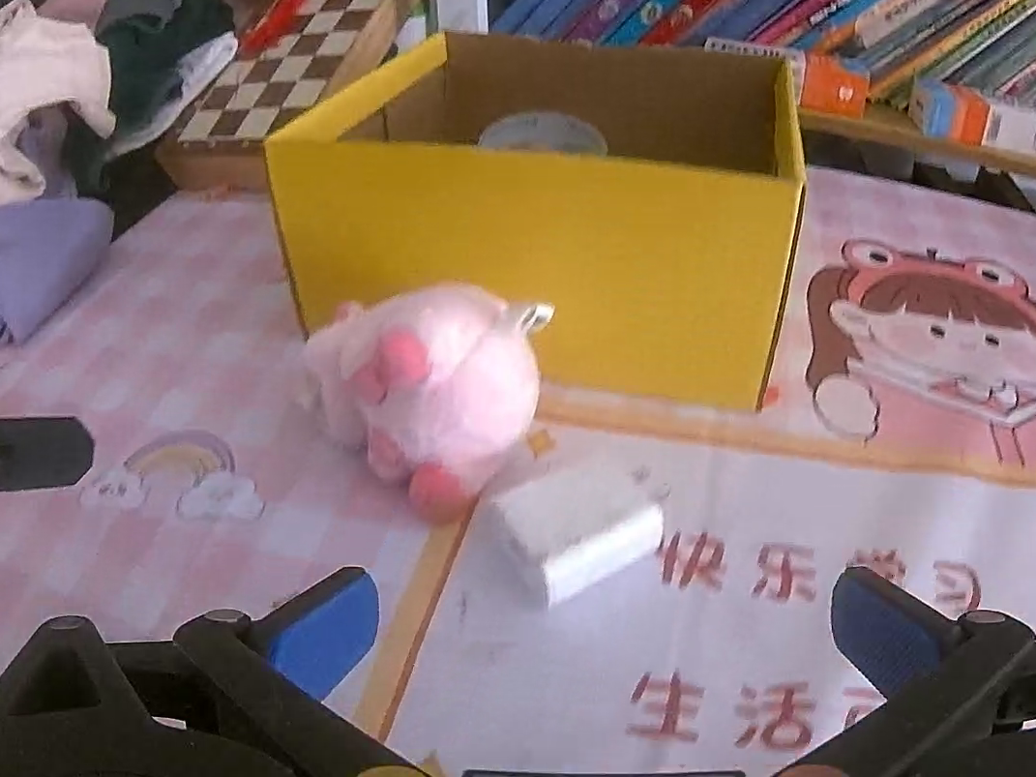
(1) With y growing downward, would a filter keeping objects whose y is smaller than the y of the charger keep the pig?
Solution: yes
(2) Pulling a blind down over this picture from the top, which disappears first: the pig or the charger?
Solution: the pig
